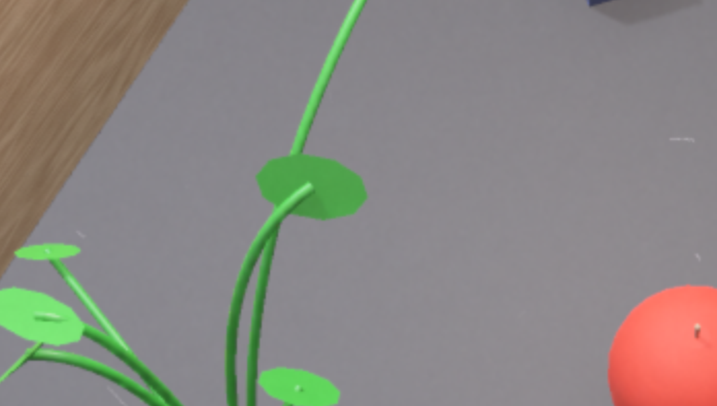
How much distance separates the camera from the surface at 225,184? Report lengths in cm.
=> 98.1 centimeters
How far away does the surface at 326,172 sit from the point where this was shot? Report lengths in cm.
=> 59.5 centimeters
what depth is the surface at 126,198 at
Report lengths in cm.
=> 98.4 centimeters
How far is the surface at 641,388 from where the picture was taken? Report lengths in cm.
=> 82.2 centimeters
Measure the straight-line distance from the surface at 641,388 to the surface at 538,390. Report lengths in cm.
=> 8.5 centimeters
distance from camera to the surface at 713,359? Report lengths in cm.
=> 81.2 centimeters
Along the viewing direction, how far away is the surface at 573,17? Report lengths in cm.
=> 100.9 centimeters
